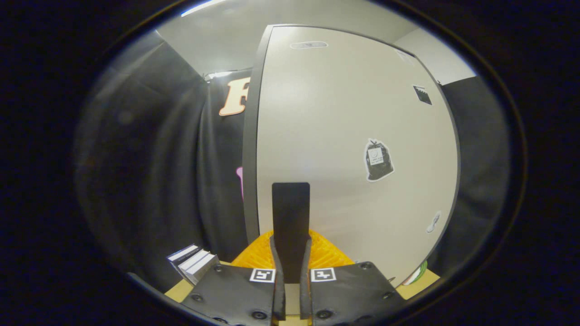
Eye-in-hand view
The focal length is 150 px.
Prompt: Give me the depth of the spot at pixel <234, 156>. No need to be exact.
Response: Roughly 71 centimeters.

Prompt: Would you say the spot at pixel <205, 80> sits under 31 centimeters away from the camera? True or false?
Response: False.

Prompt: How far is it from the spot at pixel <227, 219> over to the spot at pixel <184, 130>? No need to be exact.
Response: That's roughly 58 centimeters.

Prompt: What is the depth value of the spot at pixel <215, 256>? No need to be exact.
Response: Estimated at 36 centimeters.

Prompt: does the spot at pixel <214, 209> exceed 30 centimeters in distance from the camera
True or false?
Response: True.

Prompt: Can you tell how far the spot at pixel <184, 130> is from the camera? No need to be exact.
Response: Roughly 61 centimeters.

